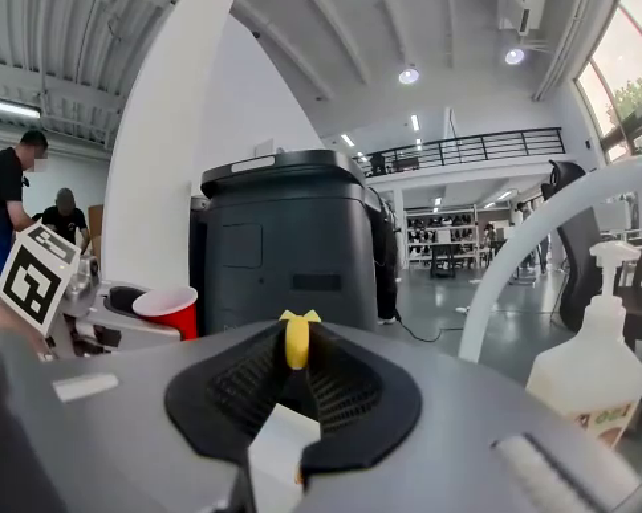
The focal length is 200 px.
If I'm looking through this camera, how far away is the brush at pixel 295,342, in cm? Somewhere near 10.4 cm.
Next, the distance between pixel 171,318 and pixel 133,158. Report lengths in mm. Close to 503 mm.
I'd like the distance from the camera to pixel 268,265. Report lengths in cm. Maybe 51.2 cm.
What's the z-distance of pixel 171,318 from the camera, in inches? Pixel 171,318 sits about 6.7 in away.
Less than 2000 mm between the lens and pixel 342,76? no
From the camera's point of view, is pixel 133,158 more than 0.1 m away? yes
